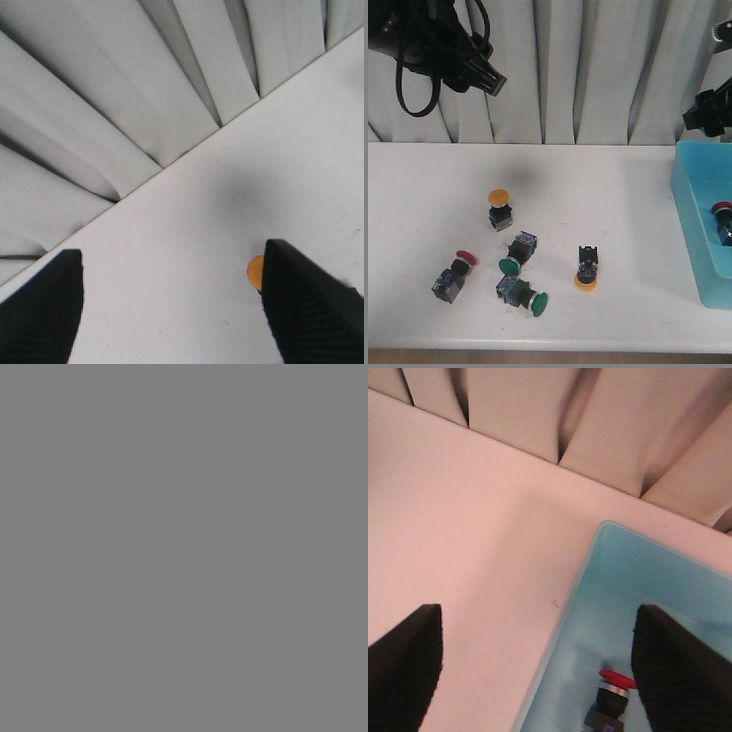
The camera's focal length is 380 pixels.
How far is the red button at pixel 617,681 from where the picture was taken? Reply in plain English. -> The estimated depth of the red button at pixel 617,681 from the camera is 36.0 centimeters.
Please tell me the depth of the spot at 388,572 as seen from the camera. Reply in plain English. -> In camera coordinates, the spot at 388,572 has a depth of 42.2 centimeters.
Does the spot at 507,446 lie farther from the camera than the spot at 642,620? Answer yes or no. -> Yes.
Let me know the depth of the spot at 686,496. Reply in plain English. -> The spot at 686,496 appears at a camera distance of 48.9 centimeters.
Give me the range from the camera to the spot at 571,511. Reply in plain English. -> The depth of the spot at 571,511 is 49.7 centimeters.
Determine the distance from the spot at 609,487 to the red button at pixel 617,681. Reply in plain English. -> The distance from the spot at 609,487 to the red button at pixel 617,681 is 26.3 centimeters.
